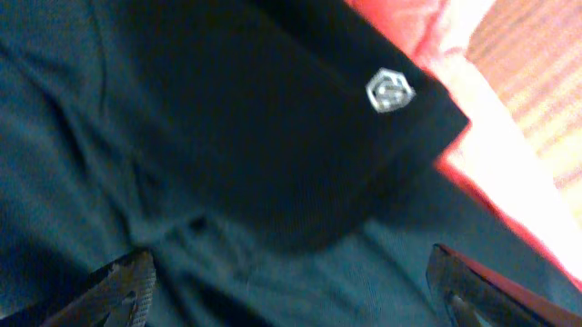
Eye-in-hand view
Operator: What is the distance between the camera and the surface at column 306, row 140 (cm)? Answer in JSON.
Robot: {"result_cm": 12.1}
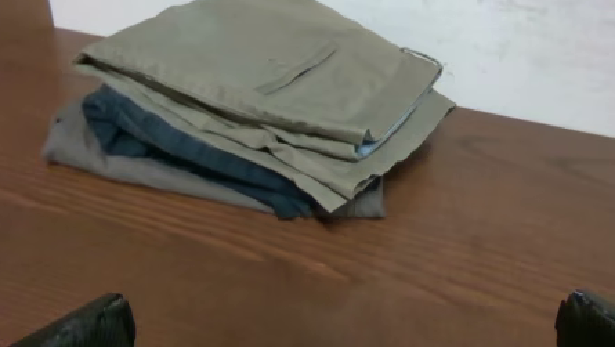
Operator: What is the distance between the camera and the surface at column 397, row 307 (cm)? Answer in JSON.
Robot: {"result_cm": 30.7}
